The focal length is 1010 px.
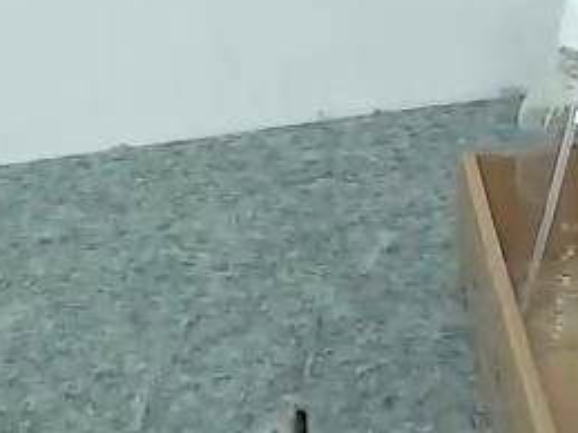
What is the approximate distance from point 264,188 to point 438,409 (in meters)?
0.180

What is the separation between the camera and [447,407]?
417 mm

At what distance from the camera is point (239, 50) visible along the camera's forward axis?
0.610 metres

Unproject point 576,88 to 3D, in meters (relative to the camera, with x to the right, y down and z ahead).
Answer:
(0.113, -0.051, 0.389)

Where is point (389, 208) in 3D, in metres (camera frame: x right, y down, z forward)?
(0.053, -0.004, 0.530)

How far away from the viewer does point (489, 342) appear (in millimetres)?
406

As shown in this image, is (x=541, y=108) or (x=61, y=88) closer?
(x=541, y=108)

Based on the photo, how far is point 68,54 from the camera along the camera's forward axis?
595 mm

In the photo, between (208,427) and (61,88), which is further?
(61,88)

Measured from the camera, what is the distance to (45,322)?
0.477m

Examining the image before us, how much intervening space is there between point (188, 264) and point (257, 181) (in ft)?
0.254

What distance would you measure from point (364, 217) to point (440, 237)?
43 millimetres

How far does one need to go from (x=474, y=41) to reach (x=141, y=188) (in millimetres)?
226

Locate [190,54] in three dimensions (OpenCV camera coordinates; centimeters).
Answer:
(-5.6, -9.4, 60.6)

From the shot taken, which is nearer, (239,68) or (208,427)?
(208,427)

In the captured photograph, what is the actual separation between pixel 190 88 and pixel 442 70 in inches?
6.13

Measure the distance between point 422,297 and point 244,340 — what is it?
0.087m

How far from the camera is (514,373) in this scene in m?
0.363

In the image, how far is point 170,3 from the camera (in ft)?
1.933

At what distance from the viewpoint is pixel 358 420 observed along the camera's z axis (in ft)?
1.363

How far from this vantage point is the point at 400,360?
1.448 ft
